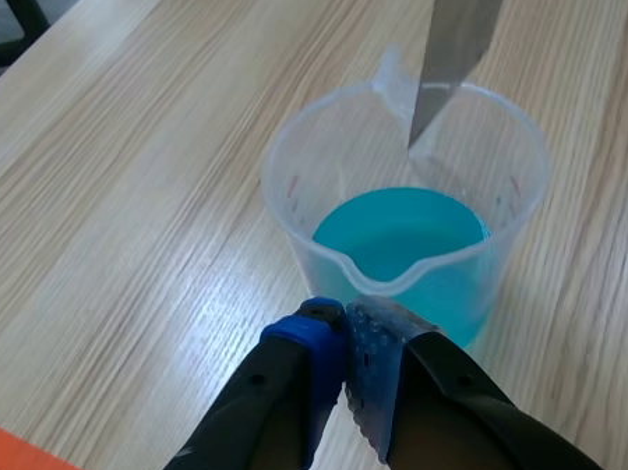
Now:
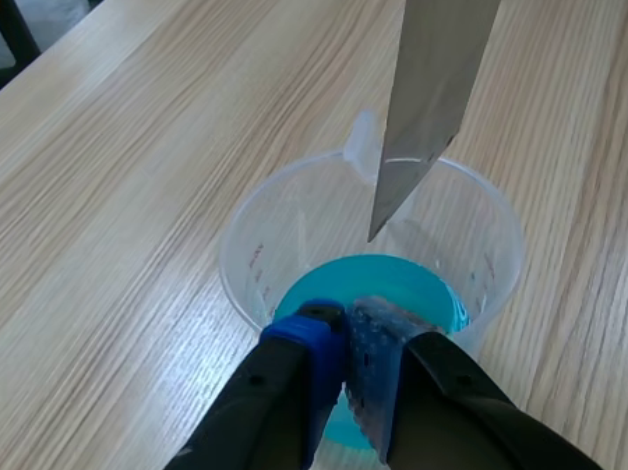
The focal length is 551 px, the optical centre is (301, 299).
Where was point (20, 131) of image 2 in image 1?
[48, 90]
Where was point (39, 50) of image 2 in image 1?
[48, 20]
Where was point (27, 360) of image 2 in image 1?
[73, 301]
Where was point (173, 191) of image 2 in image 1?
[202, 141]
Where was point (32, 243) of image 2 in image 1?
[69, 194]
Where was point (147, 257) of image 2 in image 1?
[180, 203]
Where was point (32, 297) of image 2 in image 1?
[74, 244]
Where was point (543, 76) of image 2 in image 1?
[563, 14]
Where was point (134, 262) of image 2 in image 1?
[168, 208]
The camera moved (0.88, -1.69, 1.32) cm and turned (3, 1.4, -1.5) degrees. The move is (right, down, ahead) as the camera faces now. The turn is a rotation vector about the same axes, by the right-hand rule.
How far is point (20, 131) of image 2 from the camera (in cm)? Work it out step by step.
Match in image 1: (48, 90)
Lens distortion: small
Corrected for the turn = (48, 90) rotated by (-3, -1.4, 1.5) degrees = (42, 114)
Parallax in x = 42 − 20 = 22 px
Pixels from centre = 42 − 301 = -259 px
Depth = (focal length × move right − pixels from centre × move ahead) / parallax = (551 × 0.88 − (-259) × 1.32) / 22 = (484.88 − (-341.88)) / 22 = 826.76 / 22 = 37.6 cm
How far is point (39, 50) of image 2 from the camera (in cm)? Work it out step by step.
Match in image 1: (48, 20)
Lens distortion: small
Corrected for the turn = (48, 20) rotated by (-3, -1.4, 1.5) degrees = (45, 46)
Parallax in x = 45 − 39 = 6 px, too small to triangulate
Depth by eye ≈ 155.4 cm
